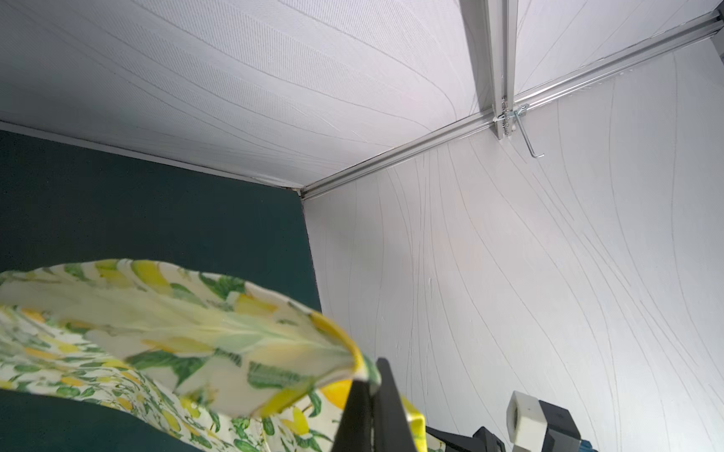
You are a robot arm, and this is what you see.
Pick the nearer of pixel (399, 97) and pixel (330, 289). pixel (399, 97)
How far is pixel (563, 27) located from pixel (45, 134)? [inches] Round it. 30 inches
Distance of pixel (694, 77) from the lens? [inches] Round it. 19 inches
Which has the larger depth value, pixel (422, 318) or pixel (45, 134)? pixel (422, 318)
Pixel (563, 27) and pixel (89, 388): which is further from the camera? pixel (563, 27)
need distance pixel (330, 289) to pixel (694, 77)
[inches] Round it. 35 inches
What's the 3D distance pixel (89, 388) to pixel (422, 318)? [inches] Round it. 24 inches
